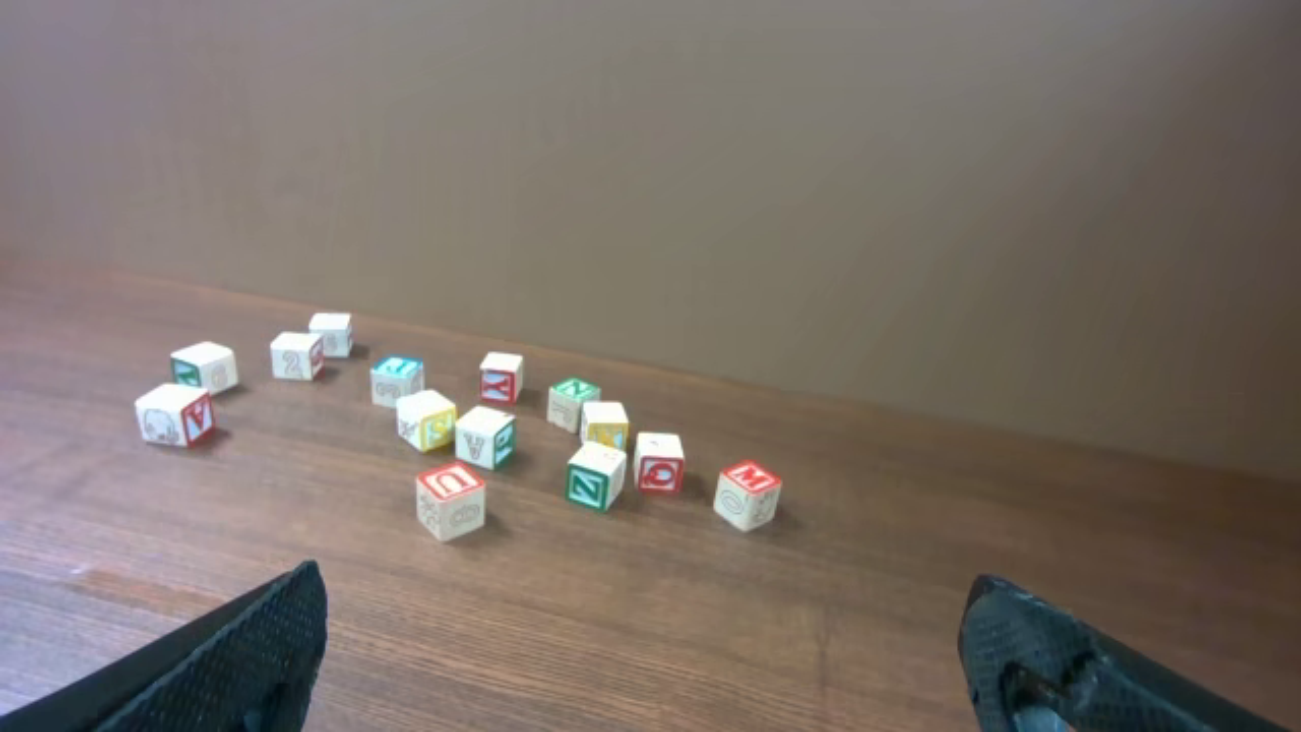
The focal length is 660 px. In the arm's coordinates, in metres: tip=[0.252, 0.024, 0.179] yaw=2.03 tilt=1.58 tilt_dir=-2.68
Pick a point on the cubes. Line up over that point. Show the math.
Cubes: pixel (450, 499)
Going straight down, the gripper lands: below the picture
Error right in the picture ≈ -0.091 m
Error up in the picture ≈ 0.239 m
Picture right, in the arm's axes = (cos(yaw), sin(yaw)) = (cos(2.03), sin(2.03)) = (-0.443, 0.896)
Picture up, in the arm's axes = (-sin(yaw), cos(yaw)) = (-0.896, -0.443)
Move = error right × picture right + error up × picture up = -0.091 × (-0.443, 0.896) + 0.239 × (-0.896, -0.443) = (-0.174, -0.187) m
Goal = tip + move = (0.252, 0.024) + (-0.174, -0.187) = (0.078, -0.163) m
Distance to move = √((-0.174)² + (-0.187)²) = 0.255 m
Lined up already (within 0.02 m)? 0.255 ≥ 0.02, so no
